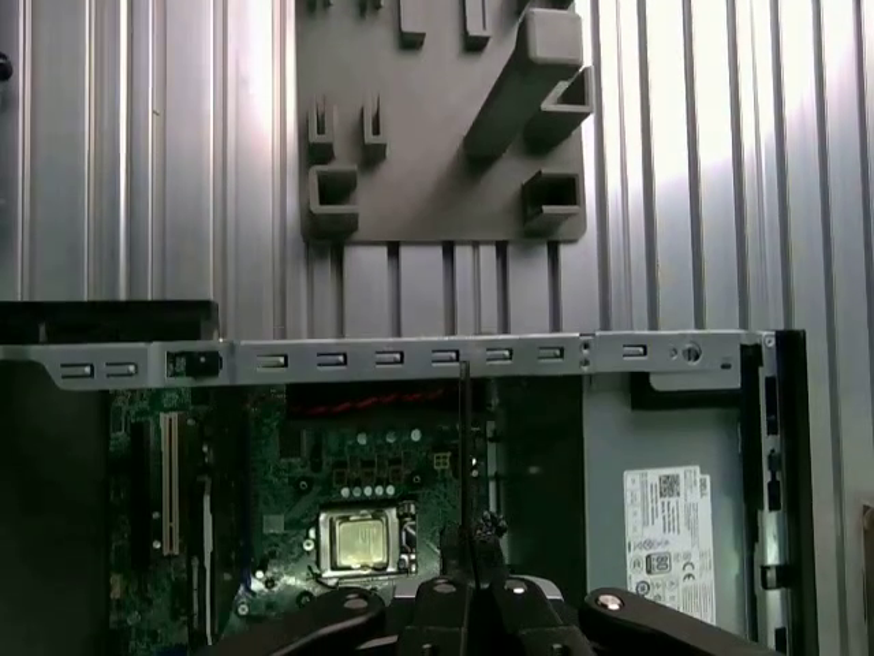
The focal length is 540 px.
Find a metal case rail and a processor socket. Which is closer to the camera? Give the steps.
Metal case rail: pixel (411, 358), depth ≈ 21.2 cm
Processor socket: pixel (362, 540), depth ≈ 35.5 cm
Comparison: 21.2 < 35.5
Closer to the camera: metal case rail
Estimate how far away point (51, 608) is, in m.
0.277
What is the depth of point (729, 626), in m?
0.245
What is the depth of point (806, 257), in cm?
43.7
